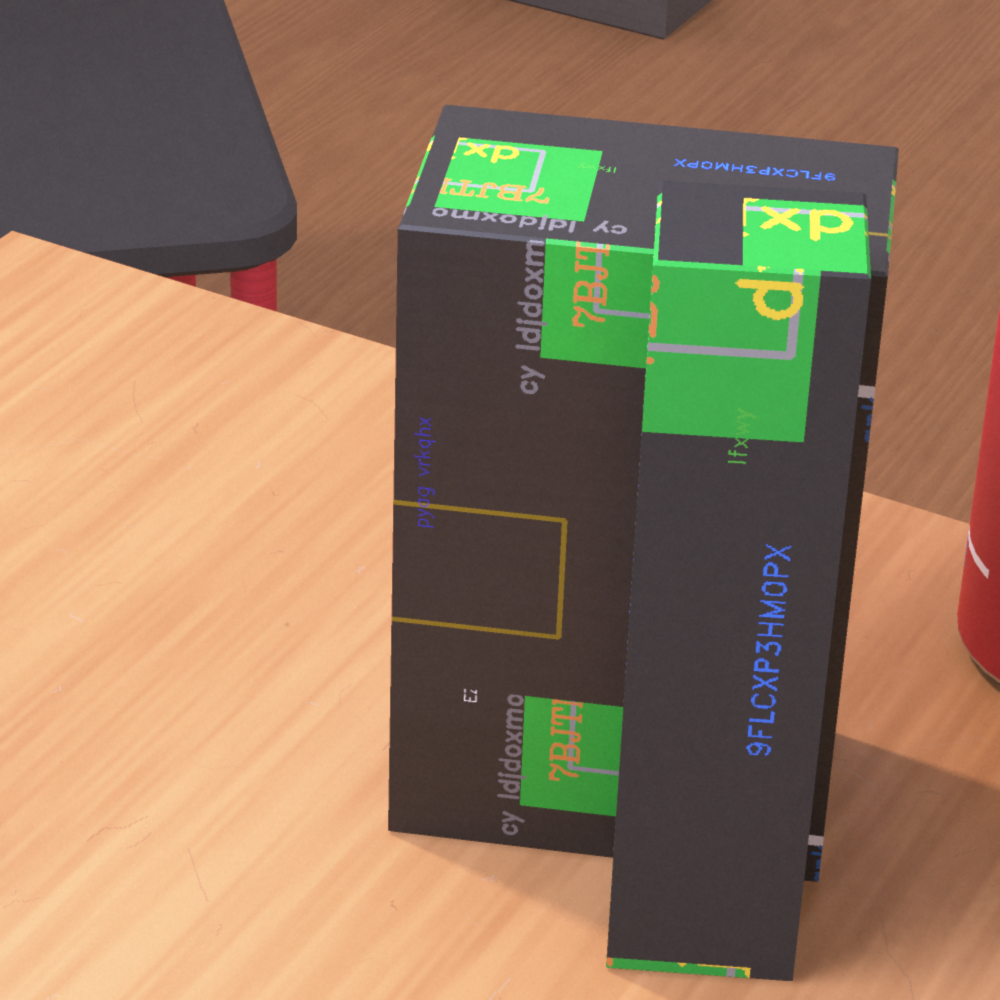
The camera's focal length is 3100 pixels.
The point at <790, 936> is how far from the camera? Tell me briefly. From the viewpoint of this photo, the point at <790, 936> is 700 mm away.
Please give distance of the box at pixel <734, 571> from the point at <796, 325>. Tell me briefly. Between the box at pixel <734, 571> and the point at <796, 325>, the distance is 60 mm.
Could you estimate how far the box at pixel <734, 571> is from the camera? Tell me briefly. The distance between the lens and the box at pixel <734, 571> is 647 mm.
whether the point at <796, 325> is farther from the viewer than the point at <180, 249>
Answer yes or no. no
